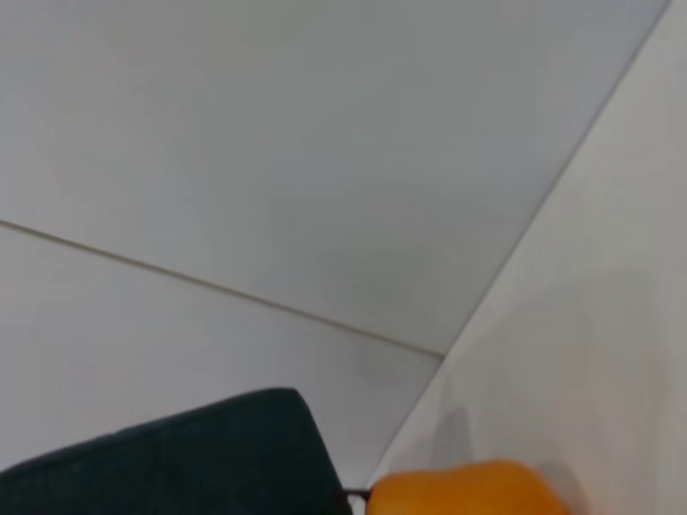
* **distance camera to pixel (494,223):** 402 millimetres
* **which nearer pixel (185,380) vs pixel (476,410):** pixel (476,410)
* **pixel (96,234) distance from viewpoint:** 404 millimetres
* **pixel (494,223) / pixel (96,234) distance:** 246 millimetres
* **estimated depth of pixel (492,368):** 383 millimetres
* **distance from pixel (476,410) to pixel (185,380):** 213 millimetres
